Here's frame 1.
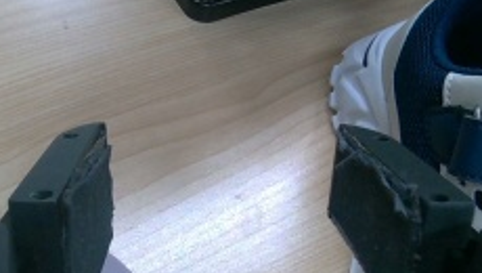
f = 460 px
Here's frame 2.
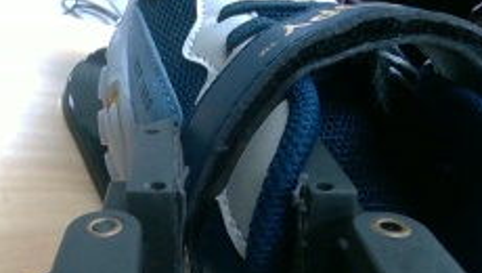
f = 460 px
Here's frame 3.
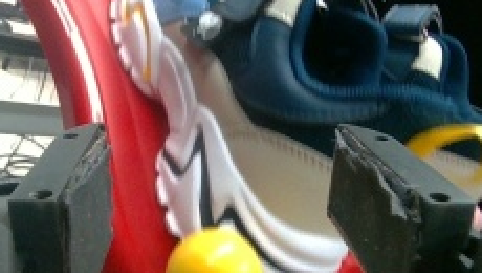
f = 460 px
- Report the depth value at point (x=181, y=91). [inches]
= 7.9
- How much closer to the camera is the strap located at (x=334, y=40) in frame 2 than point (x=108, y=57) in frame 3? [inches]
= 5.0
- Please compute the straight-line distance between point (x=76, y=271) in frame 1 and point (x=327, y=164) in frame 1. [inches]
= 7.1
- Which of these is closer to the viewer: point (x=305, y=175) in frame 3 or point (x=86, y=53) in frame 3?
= point (x=305, y=175) in frame 3
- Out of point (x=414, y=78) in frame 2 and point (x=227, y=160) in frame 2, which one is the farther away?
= point (x=414, y=78) in frame 2
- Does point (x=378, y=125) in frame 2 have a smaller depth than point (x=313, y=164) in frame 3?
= yes
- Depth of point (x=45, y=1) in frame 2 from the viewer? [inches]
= 77.6
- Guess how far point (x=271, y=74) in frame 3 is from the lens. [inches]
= 6.6
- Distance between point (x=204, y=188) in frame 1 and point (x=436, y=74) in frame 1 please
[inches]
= 4.3
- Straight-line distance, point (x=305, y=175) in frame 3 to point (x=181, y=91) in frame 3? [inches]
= 2.7
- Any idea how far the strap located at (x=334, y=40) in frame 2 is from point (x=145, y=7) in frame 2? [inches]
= 2.9
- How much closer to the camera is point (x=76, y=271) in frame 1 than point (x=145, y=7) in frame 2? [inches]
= 2.6
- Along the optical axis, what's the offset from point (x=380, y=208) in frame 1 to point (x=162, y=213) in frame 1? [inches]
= 4.4
